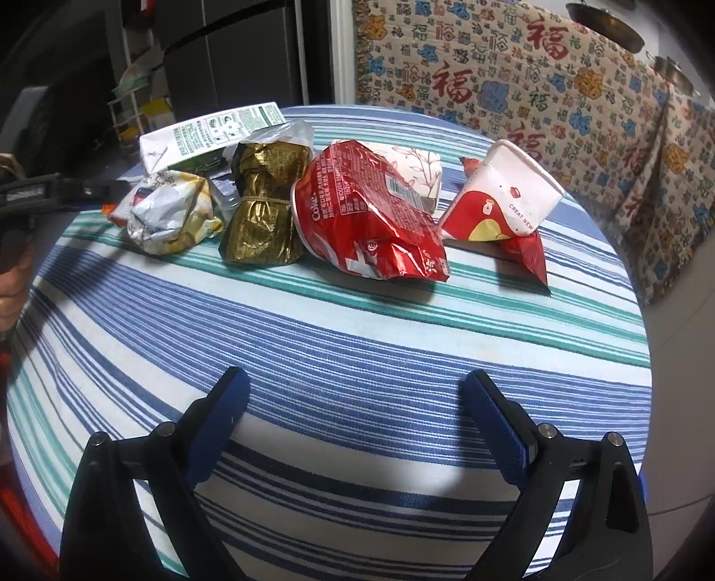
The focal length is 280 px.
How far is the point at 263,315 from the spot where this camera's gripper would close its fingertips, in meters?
0.056

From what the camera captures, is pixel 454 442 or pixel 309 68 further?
pixel 309 68

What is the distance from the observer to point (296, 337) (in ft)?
0.432

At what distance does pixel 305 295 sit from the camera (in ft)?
0.484

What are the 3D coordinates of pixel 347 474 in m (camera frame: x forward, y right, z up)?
(0.093, -0.003, -0.070)

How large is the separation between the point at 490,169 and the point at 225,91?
121.5 centimetres

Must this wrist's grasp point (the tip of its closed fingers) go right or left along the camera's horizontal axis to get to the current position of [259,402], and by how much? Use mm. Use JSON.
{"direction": "left", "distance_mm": 43}

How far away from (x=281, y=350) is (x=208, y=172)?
0.145 meters

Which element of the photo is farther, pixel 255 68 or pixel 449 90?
pixel 255 68

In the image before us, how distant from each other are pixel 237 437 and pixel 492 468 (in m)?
0.110

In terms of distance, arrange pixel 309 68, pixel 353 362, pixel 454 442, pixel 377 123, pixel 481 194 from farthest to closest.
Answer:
pixel 309 68, pixel 377 123, pixel 481 194, pixel 353 362, pixel 454 442

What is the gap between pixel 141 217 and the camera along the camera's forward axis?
12.9 cm

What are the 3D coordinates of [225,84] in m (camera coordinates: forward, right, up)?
(0.802, -0.539, 0.886)

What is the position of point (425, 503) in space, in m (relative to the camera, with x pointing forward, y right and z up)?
(0.084, 0.028, -0.081)

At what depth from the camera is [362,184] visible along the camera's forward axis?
127mm

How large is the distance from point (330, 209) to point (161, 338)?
0.118 m

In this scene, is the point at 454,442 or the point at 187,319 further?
the point at 187,319

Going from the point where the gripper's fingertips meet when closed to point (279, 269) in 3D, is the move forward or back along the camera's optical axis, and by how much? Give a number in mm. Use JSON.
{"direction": "forward", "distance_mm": 30}

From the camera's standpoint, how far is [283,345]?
129 millimetres

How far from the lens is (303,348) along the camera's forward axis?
12.8cm

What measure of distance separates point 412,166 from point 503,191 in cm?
6.3

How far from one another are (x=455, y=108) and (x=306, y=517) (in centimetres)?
90.5

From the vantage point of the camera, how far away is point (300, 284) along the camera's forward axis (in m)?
0.152

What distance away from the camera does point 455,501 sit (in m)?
0.084

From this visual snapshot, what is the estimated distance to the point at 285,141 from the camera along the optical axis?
13.8 cm

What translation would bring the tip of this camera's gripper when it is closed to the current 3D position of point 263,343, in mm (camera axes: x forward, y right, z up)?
(0, -45, 14)

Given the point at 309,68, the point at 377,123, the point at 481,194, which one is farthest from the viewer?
the point at 309,68
